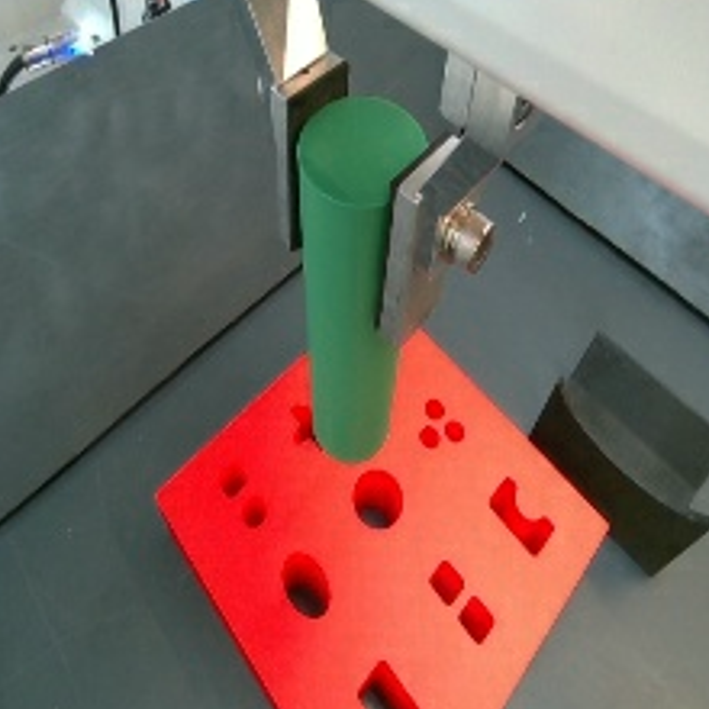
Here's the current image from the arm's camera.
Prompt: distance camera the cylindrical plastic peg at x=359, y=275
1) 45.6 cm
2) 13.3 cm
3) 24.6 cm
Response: 2

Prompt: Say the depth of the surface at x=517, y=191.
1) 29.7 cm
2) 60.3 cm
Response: 2

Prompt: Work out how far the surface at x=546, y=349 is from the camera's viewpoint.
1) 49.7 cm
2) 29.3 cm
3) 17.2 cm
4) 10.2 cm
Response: 1

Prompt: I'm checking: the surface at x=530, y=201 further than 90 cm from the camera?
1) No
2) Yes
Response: 1

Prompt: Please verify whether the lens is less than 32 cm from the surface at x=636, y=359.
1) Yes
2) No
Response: 2

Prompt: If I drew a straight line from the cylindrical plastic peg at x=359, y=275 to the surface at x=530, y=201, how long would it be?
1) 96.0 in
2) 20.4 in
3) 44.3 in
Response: 2

